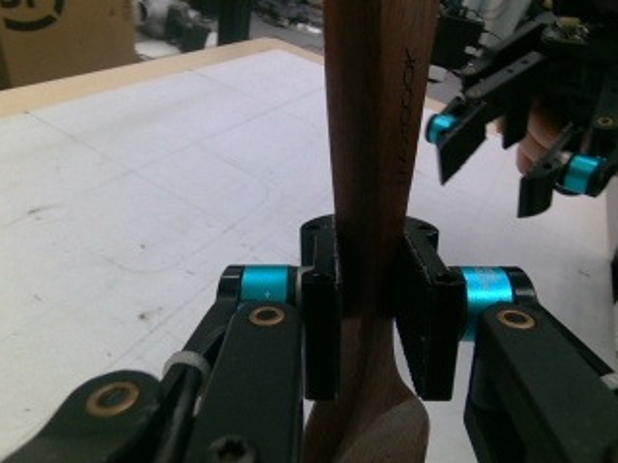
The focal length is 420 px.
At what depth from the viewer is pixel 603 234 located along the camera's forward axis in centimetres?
40.9

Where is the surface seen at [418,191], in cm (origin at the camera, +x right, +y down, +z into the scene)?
(10.5, -3.8, 39.9)

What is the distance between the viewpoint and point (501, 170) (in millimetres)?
477

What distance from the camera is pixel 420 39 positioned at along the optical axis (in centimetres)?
7.2

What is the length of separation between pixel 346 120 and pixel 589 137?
182mm

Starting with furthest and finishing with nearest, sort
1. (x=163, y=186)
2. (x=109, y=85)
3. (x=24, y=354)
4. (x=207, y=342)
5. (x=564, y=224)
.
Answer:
1. (x=109, y=85)
2. (x=564, y=224)
3. (x=163, y=186)
4. (x=24, y=354)
5. (x=207, y=342)

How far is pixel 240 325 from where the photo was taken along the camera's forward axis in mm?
66

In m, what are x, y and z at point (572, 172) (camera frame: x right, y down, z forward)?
(0.126, -0.028, 0.195)

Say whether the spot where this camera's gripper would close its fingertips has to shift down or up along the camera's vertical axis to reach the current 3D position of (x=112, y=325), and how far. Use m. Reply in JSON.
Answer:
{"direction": "down", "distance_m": 0.043}

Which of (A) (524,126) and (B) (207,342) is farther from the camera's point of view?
(A) (524,126)

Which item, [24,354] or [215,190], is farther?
[215,190]

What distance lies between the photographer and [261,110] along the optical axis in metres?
0.47

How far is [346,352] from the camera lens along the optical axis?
0.306ft

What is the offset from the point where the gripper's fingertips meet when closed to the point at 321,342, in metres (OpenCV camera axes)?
(-0.012, 0.013, -0.035)

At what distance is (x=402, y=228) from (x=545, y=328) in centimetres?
3.6

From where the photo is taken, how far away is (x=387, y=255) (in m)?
0.09

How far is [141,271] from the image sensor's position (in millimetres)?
261

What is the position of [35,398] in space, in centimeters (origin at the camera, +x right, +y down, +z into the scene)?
(-12.3, 7.5, 19.2)

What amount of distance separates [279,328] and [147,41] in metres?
2.63

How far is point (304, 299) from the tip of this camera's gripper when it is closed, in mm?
39

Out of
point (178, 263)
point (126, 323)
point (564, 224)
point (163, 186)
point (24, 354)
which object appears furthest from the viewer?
point (564, 224)

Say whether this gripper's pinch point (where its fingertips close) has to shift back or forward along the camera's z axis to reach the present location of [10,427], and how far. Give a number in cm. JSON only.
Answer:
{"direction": "forward", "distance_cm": 6.8}

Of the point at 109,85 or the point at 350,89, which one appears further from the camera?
the point at 109,85

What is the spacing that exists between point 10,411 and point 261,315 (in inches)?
7.07

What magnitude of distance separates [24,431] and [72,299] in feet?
0.24

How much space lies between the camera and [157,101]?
1.445 feet
